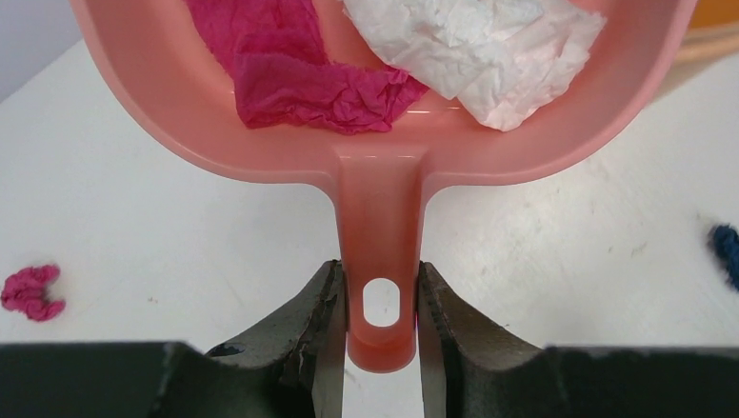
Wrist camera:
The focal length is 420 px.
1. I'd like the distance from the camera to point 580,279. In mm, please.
363 millimetres
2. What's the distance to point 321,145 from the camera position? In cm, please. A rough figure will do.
12 centimetres
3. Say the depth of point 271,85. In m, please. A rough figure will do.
0.12 metres
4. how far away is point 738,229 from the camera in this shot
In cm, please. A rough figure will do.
35 centimetres
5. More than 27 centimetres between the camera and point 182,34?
no
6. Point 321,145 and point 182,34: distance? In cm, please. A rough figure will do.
5 centimetres
